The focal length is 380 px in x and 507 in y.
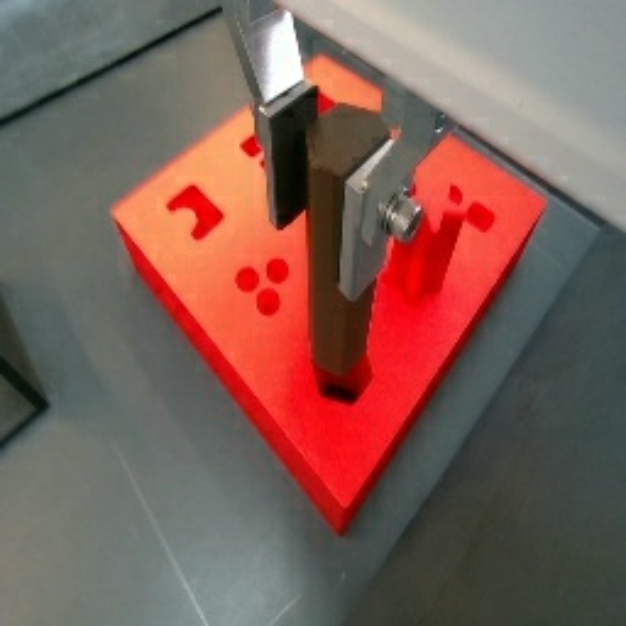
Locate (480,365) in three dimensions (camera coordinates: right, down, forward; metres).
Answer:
(0.127, 0.029, 0.276)

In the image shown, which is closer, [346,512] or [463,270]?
[346,512]

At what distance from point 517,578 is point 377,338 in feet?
0.363

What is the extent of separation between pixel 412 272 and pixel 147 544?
0.199m

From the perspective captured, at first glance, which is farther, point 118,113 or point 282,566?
point 118,113

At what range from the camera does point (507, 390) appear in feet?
0.842

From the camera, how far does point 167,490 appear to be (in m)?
0.241

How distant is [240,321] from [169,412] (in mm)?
77

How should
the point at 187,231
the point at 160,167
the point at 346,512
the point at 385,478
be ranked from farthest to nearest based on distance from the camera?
the point at 160,167 → the point at 187,231 → the point at 385,478 → the point at 346,512

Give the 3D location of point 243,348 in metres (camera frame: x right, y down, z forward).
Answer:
(-0.037, 0.016, 0.227)

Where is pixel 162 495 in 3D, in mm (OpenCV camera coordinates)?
(-91, 87, 240)

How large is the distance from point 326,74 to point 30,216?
0.292 m

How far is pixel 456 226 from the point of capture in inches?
8.15

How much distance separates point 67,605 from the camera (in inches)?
8.41

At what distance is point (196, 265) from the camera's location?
25.6cm

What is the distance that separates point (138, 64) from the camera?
1.517ft

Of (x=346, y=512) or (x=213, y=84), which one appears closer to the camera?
(x=346, y=512)

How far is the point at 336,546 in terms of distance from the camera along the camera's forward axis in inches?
8.87

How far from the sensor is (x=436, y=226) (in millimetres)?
200

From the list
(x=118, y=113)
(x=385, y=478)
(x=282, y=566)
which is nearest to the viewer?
(x=282, y=566)

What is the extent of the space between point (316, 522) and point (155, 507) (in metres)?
0.101

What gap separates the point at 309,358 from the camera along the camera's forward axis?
0.224m

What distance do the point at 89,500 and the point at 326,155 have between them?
223mm
